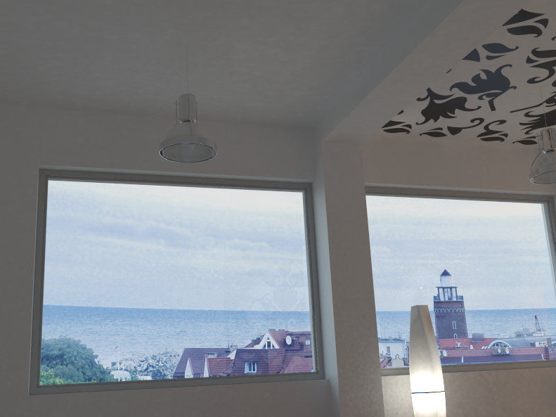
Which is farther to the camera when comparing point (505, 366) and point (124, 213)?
point (505, 366)

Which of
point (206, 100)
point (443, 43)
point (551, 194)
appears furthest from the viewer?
point (551, 194)

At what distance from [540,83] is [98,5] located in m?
3.56

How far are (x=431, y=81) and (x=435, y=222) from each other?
1.97 metres

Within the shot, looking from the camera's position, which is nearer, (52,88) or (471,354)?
(52,88)

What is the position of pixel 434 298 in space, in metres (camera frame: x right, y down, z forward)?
(1.52, 0.87, 6.00)

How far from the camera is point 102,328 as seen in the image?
499cm

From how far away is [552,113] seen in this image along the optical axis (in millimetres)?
5838

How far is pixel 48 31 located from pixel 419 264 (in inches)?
152

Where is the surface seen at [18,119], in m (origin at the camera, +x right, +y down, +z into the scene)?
(-2.11, -0.72, 5.11)

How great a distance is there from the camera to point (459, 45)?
415 cm

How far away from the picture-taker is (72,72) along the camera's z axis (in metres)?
4.66

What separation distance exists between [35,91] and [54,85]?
0.66 ft

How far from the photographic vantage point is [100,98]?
508 cm

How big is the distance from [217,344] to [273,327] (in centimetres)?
52

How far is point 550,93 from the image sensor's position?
5417 millimetres

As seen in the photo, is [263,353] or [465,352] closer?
[263,353]

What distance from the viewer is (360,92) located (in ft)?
16.2

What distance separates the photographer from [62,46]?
169 inches

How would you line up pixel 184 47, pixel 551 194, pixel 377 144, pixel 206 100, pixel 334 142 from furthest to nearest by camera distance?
pixel 551 194 → pixel 377 144 → pixel 334 142 → pixel 206 100 → pixel 184 47

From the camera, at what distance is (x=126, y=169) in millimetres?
5280

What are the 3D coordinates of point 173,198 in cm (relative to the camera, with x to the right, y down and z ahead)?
(-92, -9, 547)

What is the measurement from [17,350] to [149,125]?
2118mm
